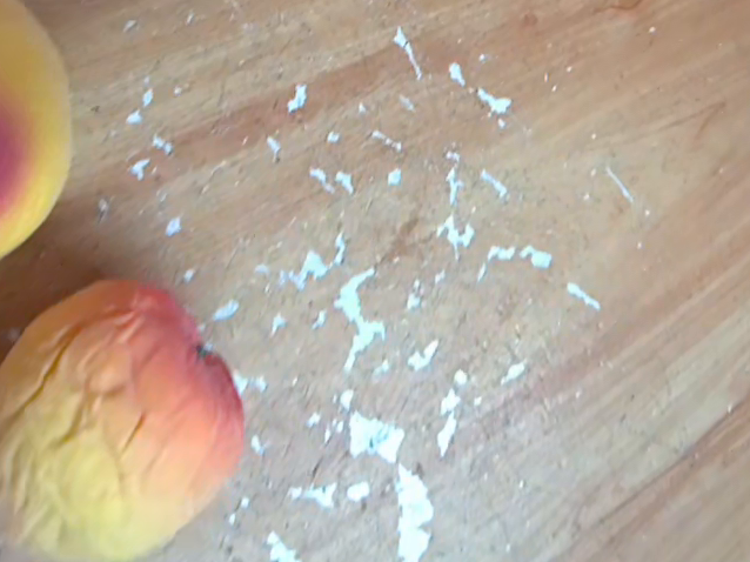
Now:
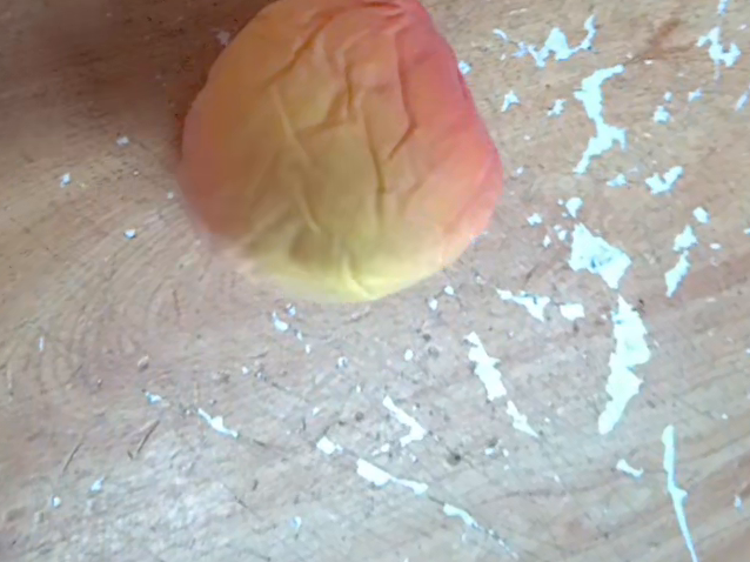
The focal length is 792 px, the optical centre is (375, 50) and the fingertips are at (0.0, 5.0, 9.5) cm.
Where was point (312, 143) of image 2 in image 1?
[60, 452]
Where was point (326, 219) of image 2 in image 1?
[79, 510]
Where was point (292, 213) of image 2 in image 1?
[52, 511]
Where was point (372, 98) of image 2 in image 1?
[107, 401]
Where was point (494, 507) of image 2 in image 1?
out of view
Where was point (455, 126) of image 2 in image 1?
[184, 401]
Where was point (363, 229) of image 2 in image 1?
[111, 512]
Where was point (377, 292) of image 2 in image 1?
[155, 539]
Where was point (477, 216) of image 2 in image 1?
[219, 463]
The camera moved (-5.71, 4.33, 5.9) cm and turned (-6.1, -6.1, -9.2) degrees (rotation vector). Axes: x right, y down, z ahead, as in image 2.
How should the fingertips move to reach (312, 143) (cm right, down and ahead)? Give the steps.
In image 1: (60, 452)
Lens distortion: small
With the camera's turn undone = (60, 452) rotated by (6.1, 6.1, 9.2) degrees = (116, 295)
Parallax in x = 116 - 312 = -196 px
Pixels from centre = 116 - 375 = -259 px
Depth = (focal length · move right - pixels from centre · move ahead) / parallax = (792 · (-5.71) - (-259) · 5.9) / (-196) = (-4522.32 - (-1528.1)) / (-196) = -2994.22 / (-196) = 15.3 cm
Right of the camera = (x - centre x) · depth / focal length = (312 - 375) · 15.3 / 792 = -1.2 cm
Down from the camera = (y - centre y) · depth / focal length = (143 - 50) · 15.3 / 792 = 1.8 cm
Offset = (right, down, depth) - fingertips = (-1.2, 1.8, 15.3) - (0.0, 5.0, 9.5) = (-1.2, -3.2, 5.8) cm
Would the fingertips close on that exact spot? no
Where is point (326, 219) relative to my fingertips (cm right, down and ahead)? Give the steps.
In image 1: (79, 510)
Lens distortion: small
With the camera's turn undone = (79, 510) rotated by (6.1, 6.1, 9.2) degrees = (127, 349)
Parallax in x = 127 - 326 = -199 px
Pixels from centre = 127 - 375 = -248 px
Depth = (focal length · move right - pixels from centre · move ahead) / parallax = (792 · (-5.71) - (-248) · 5.9) / (-199) = (-4522.32 - (-1463.2)) / (-199) = -3059.12 / (-199) = 15.4 cm
Right of the camera ≈ -1.0 cm
Down from the camera ≈ 3.1 cm
Offset = (right, down, depth) - fingertips = (-1.0, 3.1, 15.4) - (0.0, 5.0, 9.5) = (-1.0, -1.9, 5.9) cm
Would the fingertips close on that exact spot? no
